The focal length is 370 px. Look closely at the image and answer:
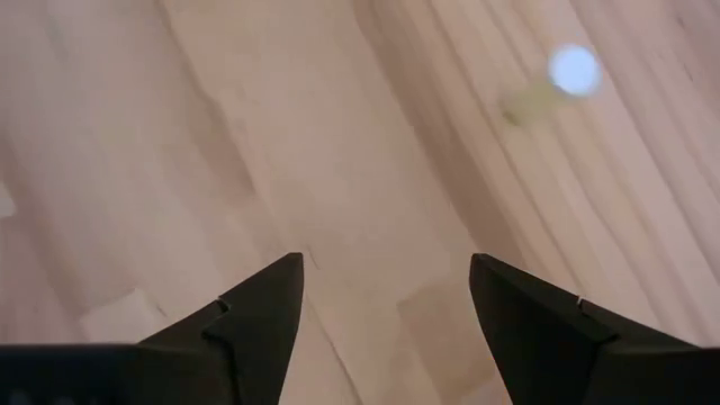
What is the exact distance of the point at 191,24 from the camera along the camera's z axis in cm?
24.5

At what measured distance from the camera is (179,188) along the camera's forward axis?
0.238m

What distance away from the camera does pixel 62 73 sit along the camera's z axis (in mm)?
239

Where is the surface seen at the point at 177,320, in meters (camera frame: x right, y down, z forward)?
(-0.116, 0.074, 0.233)

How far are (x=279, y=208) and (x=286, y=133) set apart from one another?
5.1 cm

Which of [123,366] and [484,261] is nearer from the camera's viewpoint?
[123,366]

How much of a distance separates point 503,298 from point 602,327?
0.083 feet

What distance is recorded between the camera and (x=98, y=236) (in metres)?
0.234

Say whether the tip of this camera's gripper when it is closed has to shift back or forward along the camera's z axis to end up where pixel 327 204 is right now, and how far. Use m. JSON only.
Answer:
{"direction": "forward", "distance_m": 0.133}

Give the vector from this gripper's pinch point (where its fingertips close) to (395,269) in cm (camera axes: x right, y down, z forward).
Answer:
(1.4, 2.4, 13.2)

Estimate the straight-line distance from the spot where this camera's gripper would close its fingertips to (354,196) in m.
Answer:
0.137

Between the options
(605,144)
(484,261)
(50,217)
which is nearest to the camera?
(484,261)

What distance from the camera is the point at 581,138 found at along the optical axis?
0.831ft

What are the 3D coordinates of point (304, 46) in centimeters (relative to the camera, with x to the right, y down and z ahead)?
(-3.7, -10.8, 24.8)

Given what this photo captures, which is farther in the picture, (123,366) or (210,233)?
(210,233)

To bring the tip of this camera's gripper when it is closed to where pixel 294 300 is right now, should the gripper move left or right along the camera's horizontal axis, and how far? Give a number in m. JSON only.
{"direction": "left", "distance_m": 0.027}

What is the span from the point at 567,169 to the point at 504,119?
56mm

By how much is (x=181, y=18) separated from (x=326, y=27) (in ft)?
0.322

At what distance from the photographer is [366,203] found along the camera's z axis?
243mm

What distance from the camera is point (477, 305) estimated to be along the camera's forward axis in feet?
0.335

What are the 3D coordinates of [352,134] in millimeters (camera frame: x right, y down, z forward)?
(-4, -48, 245)

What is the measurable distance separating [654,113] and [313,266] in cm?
26.3

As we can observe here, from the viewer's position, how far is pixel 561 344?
0.220 feet

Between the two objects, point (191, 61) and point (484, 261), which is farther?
point (191, 61)

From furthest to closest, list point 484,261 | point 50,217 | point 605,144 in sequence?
point 605,144 > point 50,217 > point 484,261

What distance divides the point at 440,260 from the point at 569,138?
125 millimetres

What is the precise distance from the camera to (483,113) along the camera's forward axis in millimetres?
251
